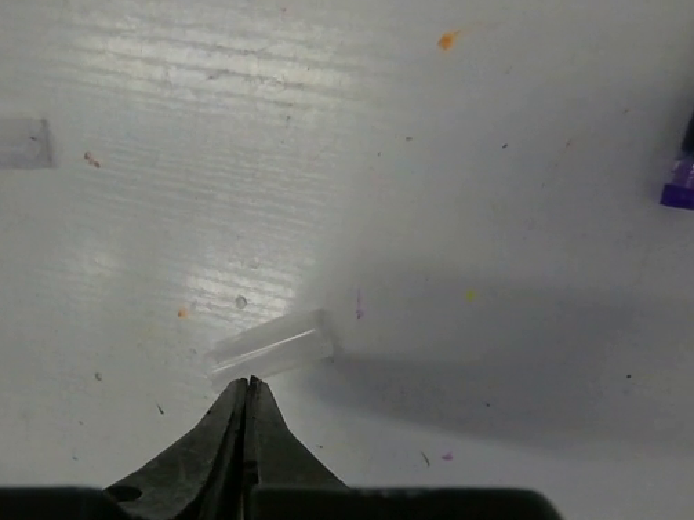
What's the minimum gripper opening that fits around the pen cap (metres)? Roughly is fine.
roughly 0.02 m
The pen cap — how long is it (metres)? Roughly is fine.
roughly 0.04 m
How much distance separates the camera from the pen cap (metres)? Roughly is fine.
roughly 0.17 m
